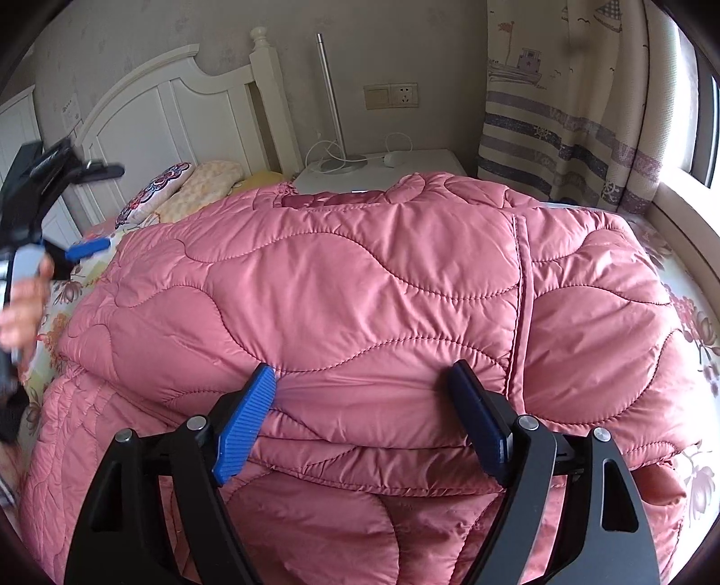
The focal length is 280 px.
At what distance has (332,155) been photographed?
0.861 meters

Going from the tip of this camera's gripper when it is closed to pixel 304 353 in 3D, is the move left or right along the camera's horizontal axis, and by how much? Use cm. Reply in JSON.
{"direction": "left", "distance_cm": 2.4}

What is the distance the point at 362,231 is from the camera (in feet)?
0.460

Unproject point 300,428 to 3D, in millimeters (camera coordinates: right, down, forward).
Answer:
(-24, 50, 98)

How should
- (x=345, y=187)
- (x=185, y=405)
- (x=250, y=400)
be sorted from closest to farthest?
(x=250, y=400), (x=185, y=405), (x=345, y=187)

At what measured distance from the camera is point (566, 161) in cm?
36.3

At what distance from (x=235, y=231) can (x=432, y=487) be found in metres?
0.180

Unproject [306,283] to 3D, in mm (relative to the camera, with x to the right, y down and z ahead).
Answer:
(-25, -7, 125)

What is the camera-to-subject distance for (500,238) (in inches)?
4.86

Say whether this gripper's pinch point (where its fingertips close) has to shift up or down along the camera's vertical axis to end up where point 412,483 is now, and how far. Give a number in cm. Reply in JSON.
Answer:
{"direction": "down", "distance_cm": 2.9}

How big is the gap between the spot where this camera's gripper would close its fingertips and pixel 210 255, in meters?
0.117

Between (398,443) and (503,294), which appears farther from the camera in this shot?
(503,294)

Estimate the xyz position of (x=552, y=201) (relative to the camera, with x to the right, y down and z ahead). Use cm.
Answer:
(38.5, -19.4, 44.0)

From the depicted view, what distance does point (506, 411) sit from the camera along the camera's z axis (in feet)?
0.242

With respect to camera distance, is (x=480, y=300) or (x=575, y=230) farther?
(x=575, y=230)

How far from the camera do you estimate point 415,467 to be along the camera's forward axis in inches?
3.34

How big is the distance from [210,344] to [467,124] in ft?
3.127

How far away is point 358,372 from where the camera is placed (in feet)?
0.339

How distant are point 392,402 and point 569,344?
0.267ft

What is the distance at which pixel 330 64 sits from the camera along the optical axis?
638 mm

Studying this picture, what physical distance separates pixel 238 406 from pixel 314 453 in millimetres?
37

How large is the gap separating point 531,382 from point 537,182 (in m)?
0.604

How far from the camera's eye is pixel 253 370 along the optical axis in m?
0.108

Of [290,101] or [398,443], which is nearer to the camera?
[398,443]

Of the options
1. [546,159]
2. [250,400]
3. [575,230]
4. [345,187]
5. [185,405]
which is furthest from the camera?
[345,187]

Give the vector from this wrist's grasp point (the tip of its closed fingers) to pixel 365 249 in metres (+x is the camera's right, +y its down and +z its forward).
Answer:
(0.001, -0.060, 0.003)

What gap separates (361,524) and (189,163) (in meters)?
1.125
